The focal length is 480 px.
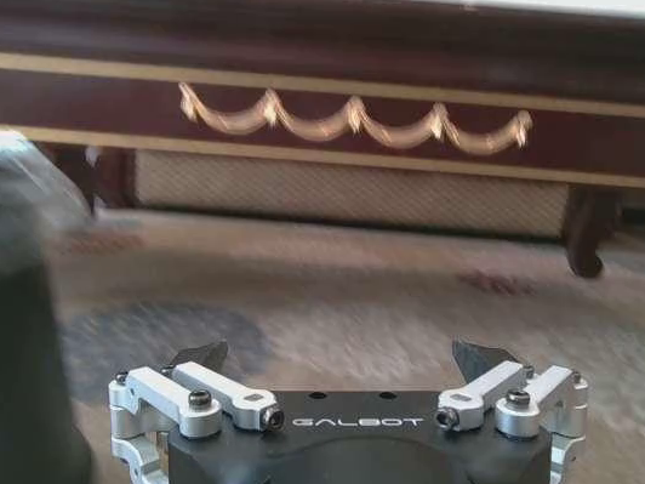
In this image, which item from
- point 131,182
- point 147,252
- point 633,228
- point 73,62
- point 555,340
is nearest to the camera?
point 73,62

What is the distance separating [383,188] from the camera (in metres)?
1.762

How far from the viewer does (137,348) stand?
28.47 inches

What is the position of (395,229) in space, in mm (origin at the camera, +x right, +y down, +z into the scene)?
(283, -47, 1845)

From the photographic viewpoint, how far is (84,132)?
627 millimetres

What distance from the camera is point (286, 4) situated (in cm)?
56.0

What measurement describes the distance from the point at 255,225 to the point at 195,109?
1.153m

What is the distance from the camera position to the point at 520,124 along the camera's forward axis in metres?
0.617

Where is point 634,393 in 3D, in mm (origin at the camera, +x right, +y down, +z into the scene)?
(465, 226, 706)

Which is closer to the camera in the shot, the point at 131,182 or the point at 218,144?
the point at 218,144

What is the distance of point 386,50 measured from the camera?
0.592 metres

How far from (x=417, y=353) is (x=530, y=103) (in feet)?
1.367

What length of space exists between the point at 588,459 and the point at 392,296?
0.566 metres

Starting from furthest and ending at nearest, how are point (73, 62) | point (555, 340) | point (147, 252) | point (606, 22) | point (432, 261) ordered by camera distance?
1. point (432, 261)
2. point (147, 252)
3. point (555, 340)
4. point (73, 62)
5. point (606, 22)

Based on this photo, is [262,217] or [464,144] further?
[262,217]

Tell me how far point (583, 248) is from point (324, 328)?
0.918 metres

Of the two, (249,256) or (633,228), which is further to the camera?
(633,228)

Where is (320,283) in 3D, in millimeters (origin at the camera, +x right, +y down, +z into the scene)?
(-5, 98, 1126)

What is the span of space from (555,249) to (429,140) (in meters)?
1.379

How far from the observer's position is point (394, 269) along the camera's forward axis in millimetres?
1293

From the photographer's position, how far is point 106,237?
1.387 metres

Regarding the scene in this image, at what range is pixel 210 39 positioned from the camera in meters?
0.591

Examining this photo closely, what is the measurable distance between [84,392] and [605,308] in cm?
109.3
